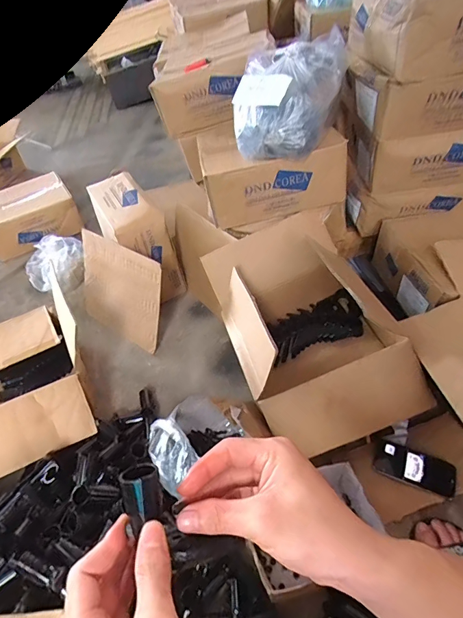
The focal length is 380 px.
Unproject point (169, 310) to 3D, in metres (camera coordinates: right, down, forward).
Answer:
(-0.184, 0.003, 1.137)

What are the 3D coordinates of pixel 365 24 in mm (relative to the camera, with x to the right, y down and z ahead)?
(298, -632, 851)

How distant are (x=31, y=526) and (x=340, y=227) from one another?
3.098 ft

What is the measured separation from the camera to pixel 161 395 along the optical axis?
92.2 cm

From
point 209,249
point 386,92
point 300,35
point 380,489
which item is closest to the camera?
point 380,489

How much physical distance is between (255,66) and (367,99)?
26.8 cm

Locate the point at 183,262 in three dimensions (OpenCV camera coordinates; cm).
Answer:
(-15.1, -14.7, 119.8)

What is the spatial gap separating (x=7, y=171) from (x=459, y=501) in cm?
216.7

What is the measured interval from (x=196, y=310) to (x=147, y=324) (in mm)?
179

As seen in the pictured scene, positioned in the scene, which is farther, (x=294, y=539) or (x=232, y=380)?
(x=232, y=380)

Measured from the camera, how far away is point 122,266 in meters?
1.011

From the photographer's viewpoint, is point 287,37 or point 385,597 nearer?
point 385,597

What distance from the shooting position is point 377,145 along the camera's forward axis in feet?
2.943

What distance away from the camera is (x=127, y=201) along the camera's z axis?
105.3 cm

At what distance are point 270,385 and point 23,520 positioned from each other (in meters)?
0.550

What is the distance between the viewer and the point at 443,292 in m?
0.786

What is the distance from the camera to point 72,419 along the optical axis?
81.4 centimetres

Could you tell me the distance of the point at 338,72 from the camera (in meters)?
0.827

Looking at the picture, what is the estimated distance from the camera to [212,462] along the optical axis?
0.293m

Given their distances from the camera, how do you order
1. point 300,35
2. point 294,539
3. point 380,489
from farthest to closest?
1. point 300,35
2. point 380,489
3. point 294,539

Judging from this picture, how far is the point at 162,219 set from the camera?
1.015 m

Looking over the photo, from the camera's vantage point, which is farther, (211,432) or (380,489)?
(211,432)

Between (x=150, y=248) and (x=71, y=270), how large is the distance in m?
0.361
